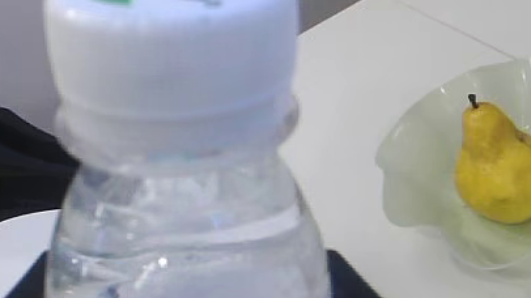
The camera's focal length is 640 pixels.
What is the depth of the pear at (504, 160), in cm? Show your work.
True size ≈ 6.8 cm
Endpoints: (470, 206), (526, 132)
Apparent size = √((526 − 470)² + (206 − 132)²) = 93 px
Depth = focal length × true size / apparent size = 640 × 6.8 / 93 = 46.8 cm
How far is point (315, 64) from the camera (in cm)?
80.9
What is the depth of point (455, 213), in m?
0.52
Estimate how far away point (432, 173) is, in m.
0.54
